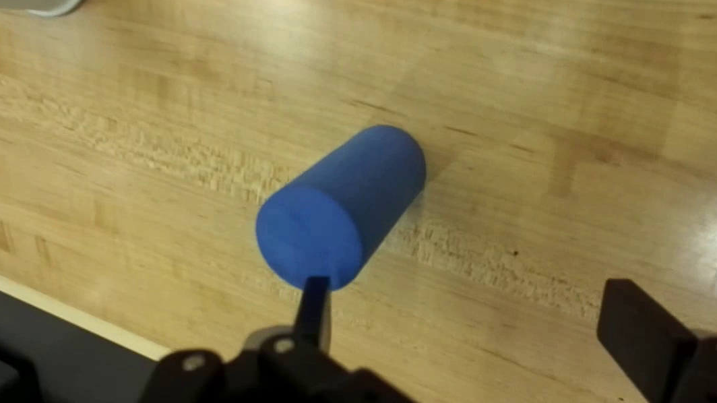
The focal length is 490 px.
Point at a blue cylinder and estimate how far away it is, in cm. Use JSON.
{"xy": [329, 216], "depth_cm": 14.6}
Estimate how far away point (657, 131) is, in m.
0.175
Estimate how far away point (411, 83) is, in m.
0.197
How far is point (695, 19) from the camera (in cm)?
15.8
